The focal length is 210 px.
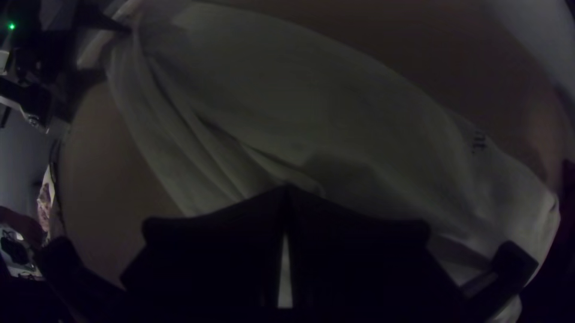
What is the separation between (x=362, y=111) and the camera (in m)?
0.12

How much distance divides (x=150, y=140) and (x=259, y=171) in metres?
0.11

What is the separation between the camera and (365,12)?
0.16 m

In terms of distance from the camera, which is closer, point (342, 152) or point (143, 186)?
point (342, 152)

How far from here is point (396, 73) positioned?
0.454 feet

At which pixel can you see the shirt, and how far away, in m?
[312, 95], 0.134 m

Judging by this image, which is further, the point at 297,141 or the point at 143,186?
the point at 143,186

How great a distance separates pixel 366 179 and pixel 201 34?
0.19 meters

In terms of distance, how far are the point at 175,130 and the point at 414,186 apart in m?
0.18

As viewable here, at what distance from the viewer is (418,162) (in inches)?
4.30

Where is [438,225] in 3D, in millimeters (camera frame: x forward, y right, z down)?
(92, 92, 54)

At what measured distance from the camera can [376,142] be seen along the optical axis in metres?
0.12

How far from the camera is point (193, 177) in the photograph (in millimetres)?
134

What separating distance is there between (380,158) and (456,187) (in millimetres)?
59

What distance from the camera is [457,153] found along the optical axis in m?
0.10

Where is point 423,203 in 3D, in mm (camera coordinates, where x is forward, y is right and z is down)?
(101, 82, 40)

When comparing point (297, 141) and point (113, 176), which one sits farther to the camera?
point (113, 176)

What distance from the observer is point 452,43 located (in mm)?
136
